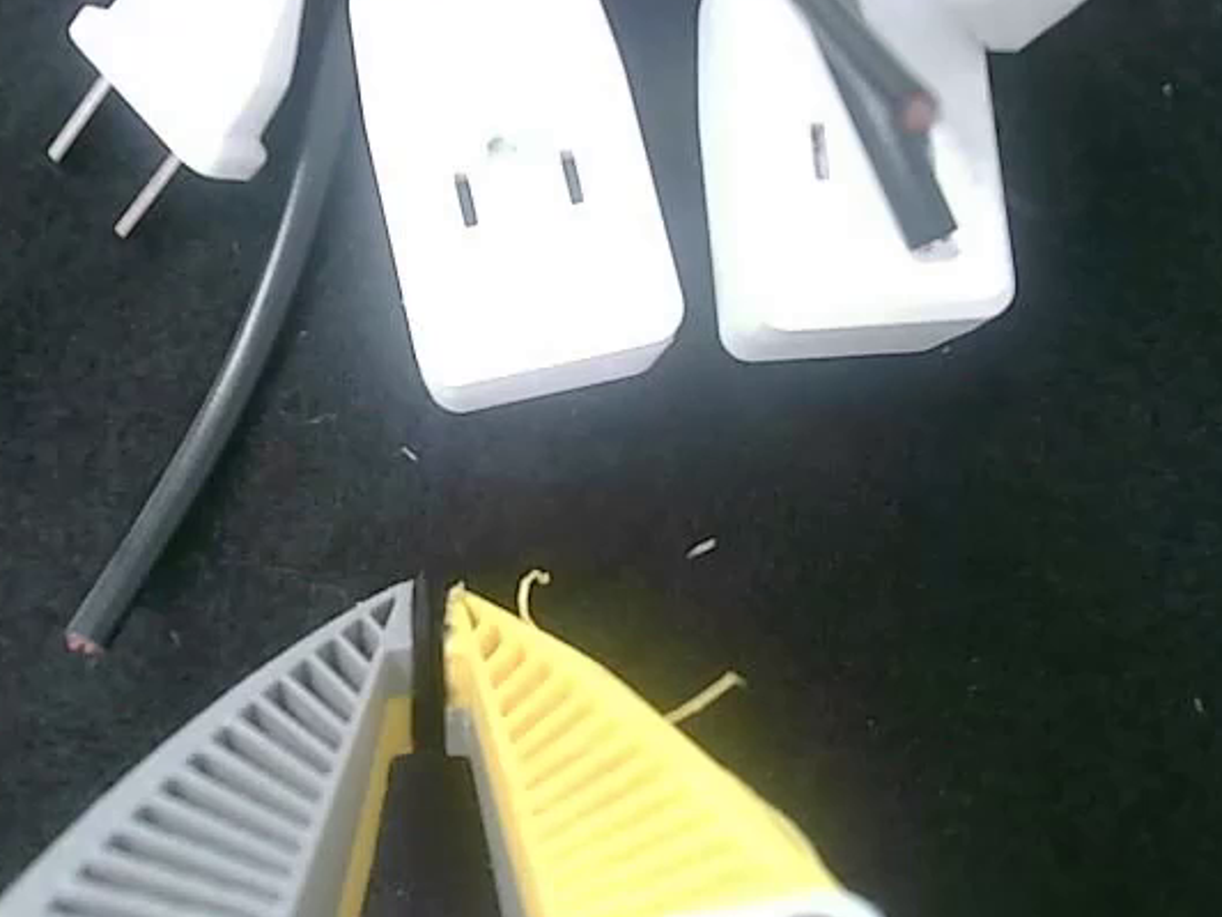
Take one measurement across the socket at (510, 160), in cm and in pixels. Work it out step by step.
True size ≈ 3.1 cm
Edges: (379, 191), (639, 131)
Size in the image = √((639 - 379)² + (191 - 131)²) = 267 px
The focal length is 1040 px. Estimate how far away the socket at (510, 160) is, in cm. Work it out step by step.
Depth = focal length × true size / size in the image = 1040 × 3.1 / 267 = 12.1 cm
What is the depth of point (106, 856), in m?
0.08
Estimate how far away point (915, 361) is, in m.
0.14
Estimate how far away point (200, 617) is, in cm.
13.0
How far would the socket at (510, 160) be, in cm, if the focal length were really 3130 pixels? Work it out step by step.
Depth = focal length × true size / size in the image = 3130 × 3.1 / 267 = 36.3 cm
